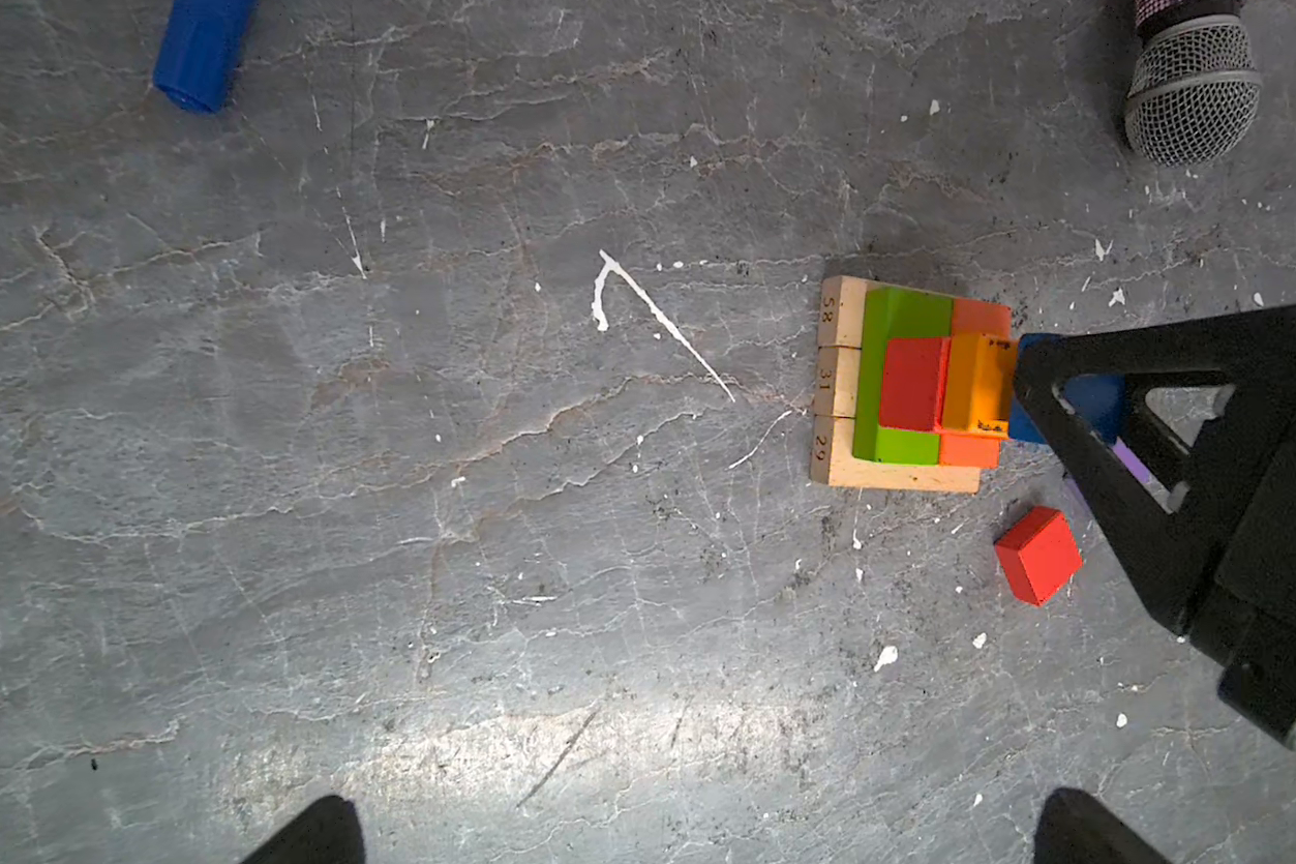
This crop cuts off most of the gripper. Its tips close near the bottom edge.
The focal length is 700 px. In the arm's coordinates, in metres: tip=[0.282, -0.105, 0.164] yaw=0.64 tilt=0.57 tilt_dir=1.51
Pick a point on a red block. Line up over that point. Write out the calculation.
Red block: pixel (911, 383)
Going straight down, the gripper lands at: (523, 583)
Gap right in the picture: about 0.122 m
Gap up in the picture: about 0.062 m
Picture right, in the arm's axes = (cos(yaw), sin(yaw)) = (cos(0.64), sin(0.64)) = (0.802, 0.597)
Picture up, in the arm's axes = (-sin(yaw), cos(yaw)) = (-0.597, 0.802)
Move = gap right * picture right + gap up * picture up = 0.122 * (0.802, 0.597) + 0.062 * (-0.597, 0.802) = (0.061, 0.123) m
New position = tip + move = (0.282, -0.105) + (0.061, 0.123) = (0.343, 0.018) m
Length of the move = sqrt(0.061^2 + 0.123^2) = 0.137 m
Already lined up (within 0.02 m)? 0.137 >= 0.02, so no
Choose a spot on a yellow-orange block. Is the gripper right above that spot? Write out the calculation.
Yellow-orange block: pixel (978, 385)
Going straight down, the gripper lands at: (523, 583)
Gap right in the picture: about 0.127 m
Gap up in the picture: about 0.061 m
Picture right, in the arm's axes = (cos(yaw), sin(yaw)) = (cos(0.64), sin(0.64)) = (0.802, 0.597)
Picture up, in the arm's axes = (-sin(yaw), cos(yaw)) = (-0.597, 0.802)
Move = gap right * picture right + gap up * picture up = 0.127 * (0.802, 0.597) + 0.061 * (-0.597, 0.802) = (0.065, 0.125) m
New position = tip + move = (0.282, -0.105) + (0.065, 0.125) = (0.347, 0.020) m
Length of the move = sqrt(0.065^2 + 0.125^2) = 0.141 m
Lined up (within 0.02 m)? 0.141 >= 0.02, so no
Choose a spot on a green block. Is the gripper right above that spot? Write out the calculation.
Green block: pixel (898, 318)
Going straight down, the gripper lands at: (523, 583)
Gap right in the picture: about 0.131 m
Gap up in the picture: about 0.085 m
Picture right, in the arm's axes = (cos(yaw), sin(yaw)) = (cos(0.64), sin(0.64)) = (0.802, 0.597)
Picture up, in the arm's axes = (-sin(yaw), cos(yaw)) = (-0.597, 0.802)
Move = gap right * picture right + gap up * picture up = 0.131 * (0.802, 0.597) + 0.085 * (-0.597, 0.802) = (0.054, 0.146) m
New position = tip + move = (0.282, -0.105) + (0.054, 0.146) = (0.336, 0.041) m
Length of the move = sqrt(0.054^2 + 0.146^2) = 0.156 m
Lined up (within 0.02 m)? 0.156 >= 0.02, so no
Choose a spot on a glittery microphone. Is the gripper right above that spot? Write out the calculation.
Glittery microphone: pixel (1191, 16)
Going straight down, the gripper lands at: (523, 583)
Gap right in the picture: about 0.274 m
Gap up in the picture: about 0.209 m
Picture right, in the arm's axes = (cos(yaw), sin(yaw)) = (cos(0.64), sin(0.64)) = (0.802, 0.597)
Picture up, in the arm's axes = (-sin(yaw), cos(yaw)) = (-0.597, 0.802)
Move = gap right * picture right + gap up * picture up = 0.274 * (0.802, 0.597) + 0.209 * (-0.597, 0.802) = (0.095, 0.331) m
New position = tip + move = (0.282, -0.105) + (0.095, 0.331) = (0.377, 0.226) m
Length of the move = sqrt(0.095^2 + 0.331^2) = 0.344 m
Lined up (within 0.02 m)? 0.344 >= 0.02, so no
